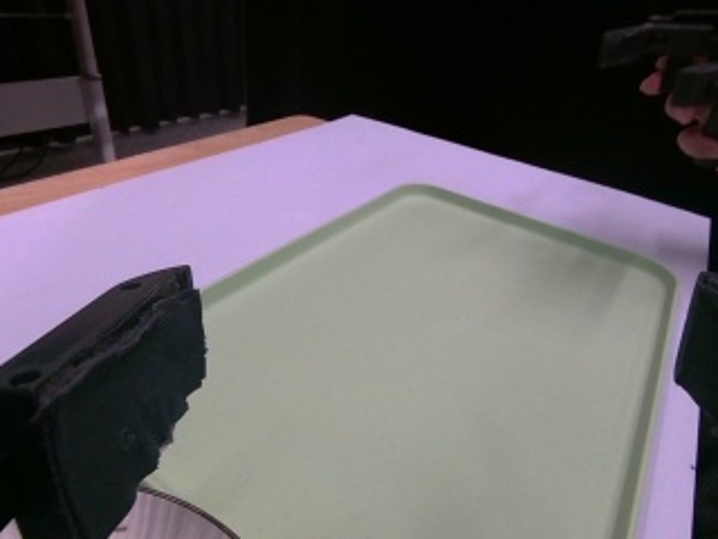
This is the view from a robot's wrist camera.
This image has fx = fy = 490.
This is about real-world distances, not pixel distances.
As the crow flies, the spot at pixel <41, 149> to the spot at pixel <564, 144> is 2093 mm.
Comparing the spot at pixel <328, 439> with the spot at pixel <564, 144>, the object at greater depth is the spot at pixel <564, 144>.
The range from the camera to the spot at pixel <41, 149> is 2096 mm.
